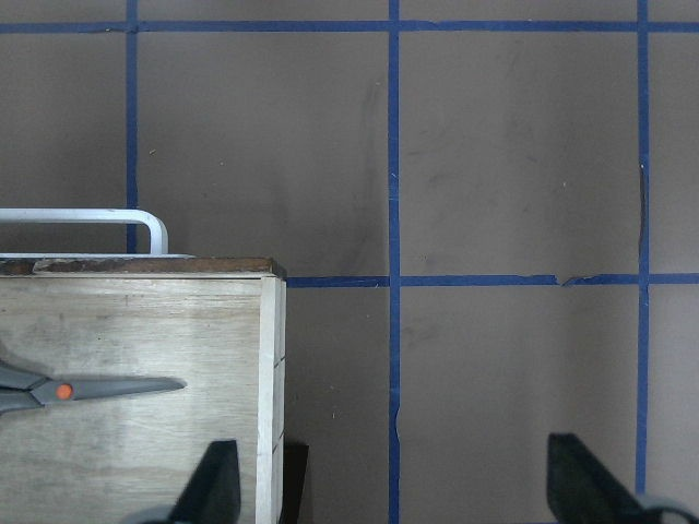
[request] left or right for the scissors
[reply] Left
[request] Quick one: depth of the scissors? In centimetres, please.
[reply] 35 centimetres
